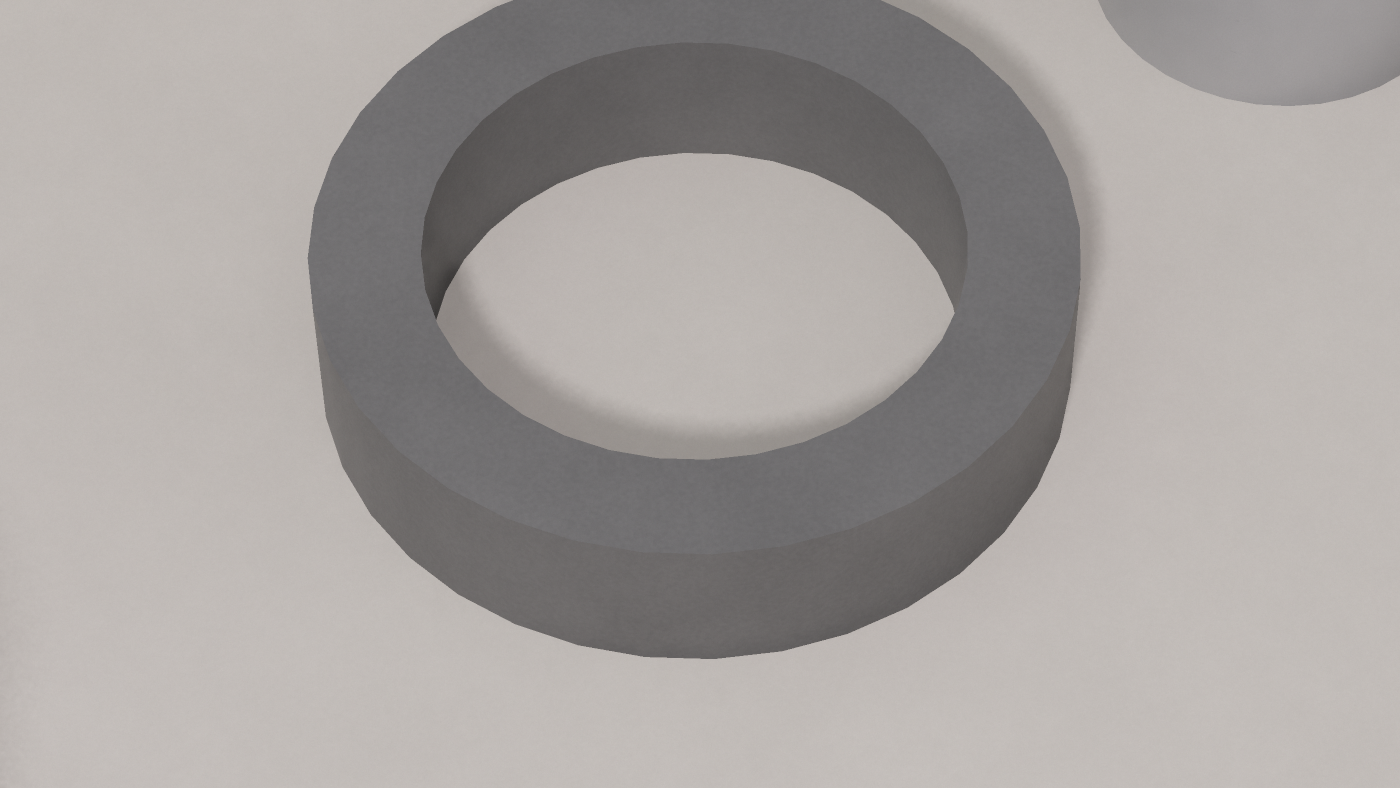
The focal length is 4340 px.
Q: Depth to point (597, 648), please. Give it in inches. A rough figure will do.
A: 23
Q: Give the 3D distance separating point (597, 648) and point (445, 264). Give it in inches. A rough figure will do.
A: 3
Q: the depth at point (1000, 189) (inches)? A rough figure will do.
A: 24
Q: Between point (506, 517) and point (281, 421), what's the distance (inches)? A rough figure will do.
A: 2
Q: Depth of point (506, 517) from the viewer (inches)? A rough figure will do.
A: 23
